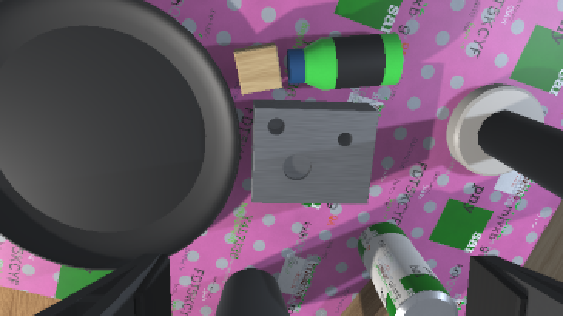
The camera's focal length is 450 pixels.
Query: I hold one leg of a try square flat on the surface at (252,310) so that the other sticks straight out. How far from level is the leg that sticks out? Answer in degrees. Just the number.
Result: 8
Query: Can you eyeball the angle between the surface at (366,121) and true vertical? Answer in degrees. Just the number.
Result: 90
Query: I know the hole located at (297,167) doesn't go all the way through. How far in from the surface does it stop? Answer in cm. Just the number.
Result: 0.6
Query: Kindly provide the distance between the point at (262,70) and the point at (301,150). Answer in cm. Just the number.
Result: 7.9
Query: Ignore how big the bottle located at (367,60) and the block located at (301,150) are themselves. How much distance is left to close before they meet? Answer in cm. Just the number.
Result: 1.4
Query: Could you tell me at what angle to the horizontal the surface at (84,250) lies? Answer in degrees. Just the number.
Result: 25
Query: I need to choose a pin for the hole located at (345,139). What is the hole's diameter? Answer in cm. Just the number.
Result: 1.4
